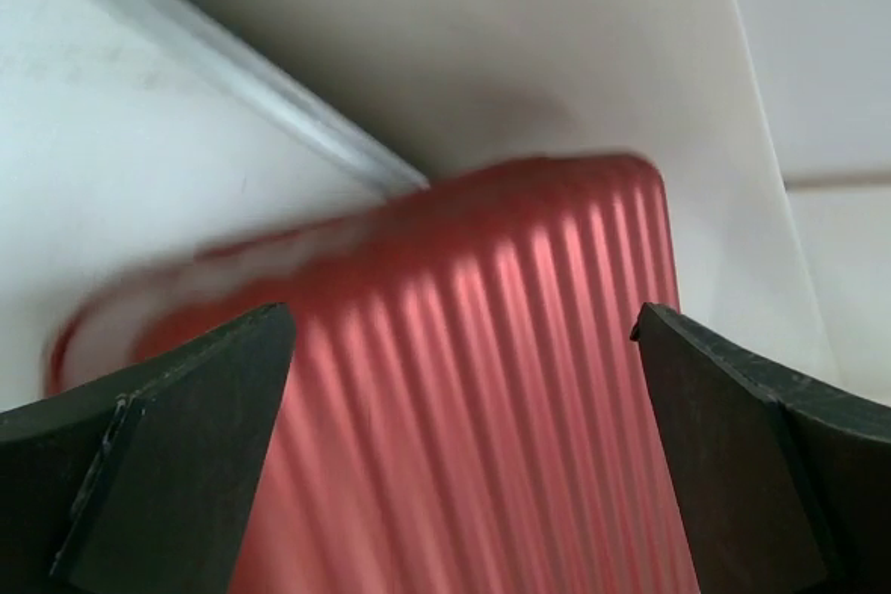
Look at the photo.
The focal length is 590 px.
With 12 o'clock as straight ahead, which is closer to the direction of the metal strip seen at (227, 68) for a viewer in front of the camera looking back at it: 9 o'clock or 3 o'clock?
A: 9 o'clock
B: 3 o'clock
Answer: B
If the picture were reflected across its vertical centre line, is the ribbed shell seen at (484, 378) then to the left or right of the metal strip seen at (227, 68)?
A: left
B: right
Answer: A
